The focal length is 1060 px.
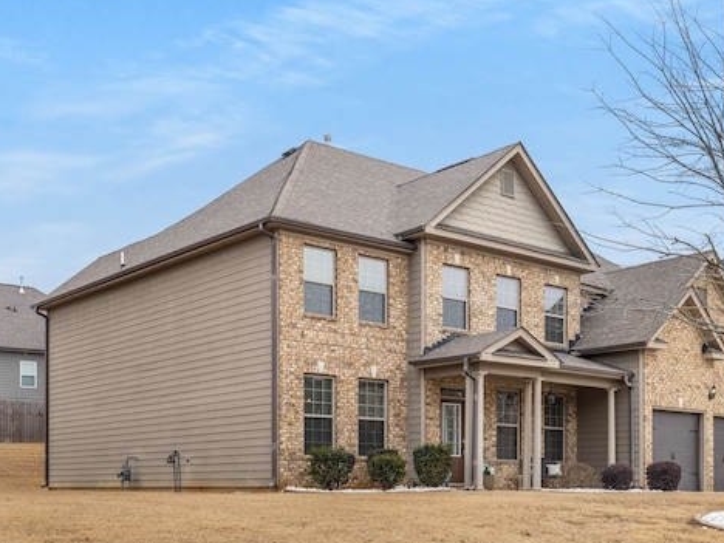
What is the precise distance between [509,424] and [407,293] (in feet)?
14.8

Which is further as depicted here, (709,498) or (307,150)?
(307,150)

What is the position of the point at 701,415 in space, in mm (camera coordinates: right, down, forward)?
(9887, 4188, 30641)

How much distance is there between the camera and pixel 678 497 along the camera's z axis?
2160 cm

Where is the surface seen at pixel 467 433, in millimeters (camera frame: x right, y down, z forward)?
(2499, 3831, 24968)

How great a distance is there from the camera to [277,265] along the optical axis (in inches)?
927

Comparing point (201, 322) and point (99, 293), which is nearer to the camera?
point (201, 322)

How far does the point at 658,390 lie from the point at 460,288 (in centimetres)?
674

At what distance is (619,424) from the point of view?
29.0 meters

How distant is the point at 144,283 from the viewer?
28.9m

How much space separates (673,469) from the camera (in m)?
27.2

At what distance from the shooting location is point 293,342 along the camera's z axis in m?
23.6

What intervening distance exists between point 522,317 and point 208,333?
8.33m

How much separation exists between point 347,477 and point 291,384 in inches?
93.2

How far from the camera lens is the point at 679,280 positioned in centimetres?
3050

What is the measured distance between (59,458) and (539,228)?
16242mm

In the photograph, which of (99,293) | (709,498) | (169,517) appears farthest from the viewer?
(99,293)

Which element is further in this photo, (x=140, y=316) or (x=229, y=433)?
(x=140, y=316)

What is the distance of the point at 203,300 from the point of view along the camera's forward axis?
2629cm

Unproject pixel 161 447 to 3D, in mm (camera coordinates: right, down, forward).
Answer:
(-5082, 4477, 27085)

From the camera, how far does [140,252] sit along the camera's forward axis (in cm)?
3087

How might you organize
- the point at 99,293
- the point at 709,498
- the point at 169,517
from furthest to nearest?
the point at 99,293 > the point at 709,498 > the point at 169,517

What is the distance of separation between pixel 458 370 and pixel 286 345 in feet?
13.5
